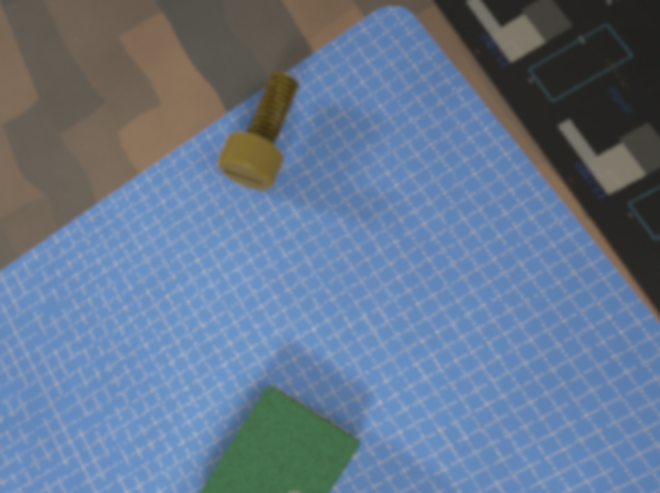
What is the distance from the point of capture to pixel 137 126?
1.203 feet

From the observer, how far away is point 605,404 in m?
0.321

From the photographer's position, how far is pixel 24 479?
29.5cm

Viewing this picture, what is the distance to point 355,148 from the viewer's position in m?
0.362

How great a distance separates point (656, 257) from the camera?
125.3 cm

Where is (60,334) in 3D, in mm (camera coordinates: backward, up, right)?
(-324, -57, -184)

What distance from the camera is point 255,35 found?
1.263 feet

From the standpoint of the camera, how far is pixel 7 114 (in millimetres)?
370

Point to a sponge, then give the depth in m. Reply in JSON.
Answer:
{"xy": [265, 476], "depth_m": 0.279}

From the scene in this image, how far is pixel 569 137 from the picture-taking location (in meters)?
1.323
